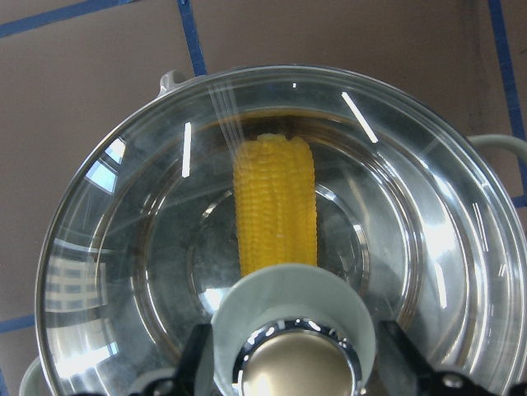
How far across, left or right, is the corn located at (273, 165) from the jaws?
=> left by 0.007 meters
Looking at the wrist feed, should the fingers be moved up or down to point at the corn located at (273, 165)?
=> up
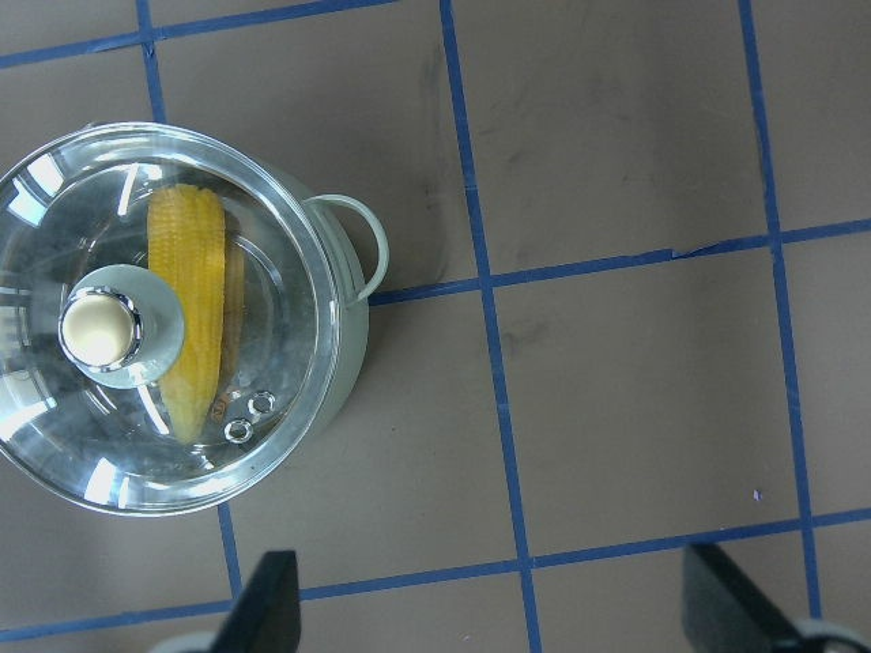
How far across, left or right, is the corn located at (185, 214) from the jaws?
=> left by 0.182 meters
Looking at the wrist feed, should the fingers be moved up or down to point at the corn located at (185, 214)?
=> up
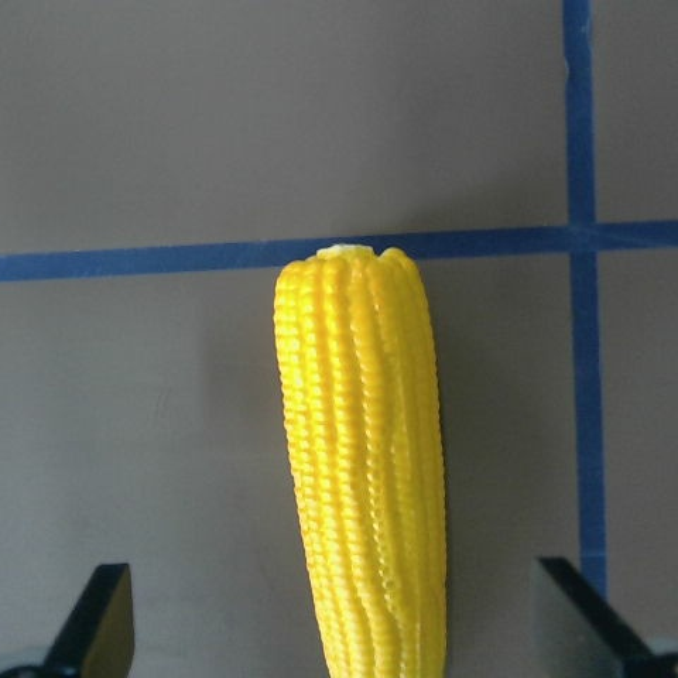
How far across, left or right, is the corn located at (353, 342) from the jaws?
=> right by 0.011 meters
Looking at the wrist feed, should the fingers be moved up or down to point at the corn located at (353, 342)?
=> up
